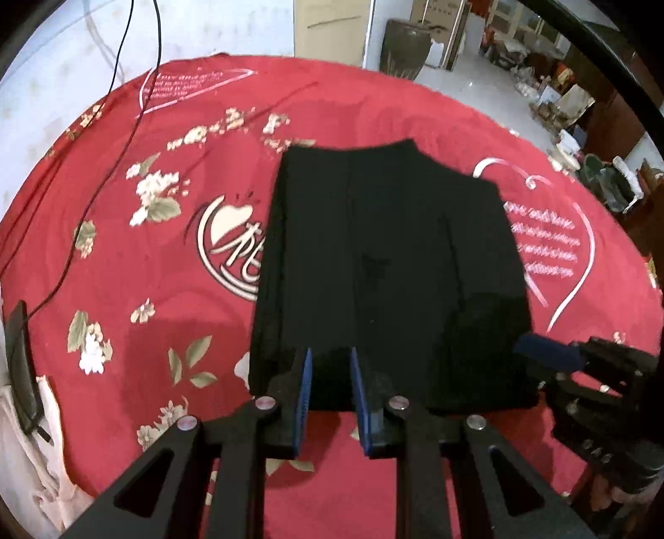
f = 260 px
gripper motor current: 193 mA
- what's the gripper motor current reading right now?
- 193 mA
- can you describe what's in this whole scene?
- a dark folded garment lies on a round surface covered with a red cloth printed with pale flowers, leaves and hearts. black gripper jaws with blue parts reach in from the bottom, and another similar gripper comes in from the right. behind it there's a pale floor and a cluttered area at the upper right.
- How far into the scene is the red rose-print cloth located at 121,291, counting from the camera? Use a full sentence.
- The red rose-print cloth located at 121,291 appears at a camera distance of 6.3 inches.
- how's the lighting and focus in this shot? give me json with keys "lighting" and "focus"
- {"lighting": "bright enough to see clearly, with some soft shadows on the cloth", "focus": "mostly sharp on the tabletop"}
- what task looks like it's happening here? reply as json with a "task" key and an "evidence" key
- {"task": "folding or handling a piece of clothing", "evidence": "robot grippers are positioned around a dark garment laid on the table"}
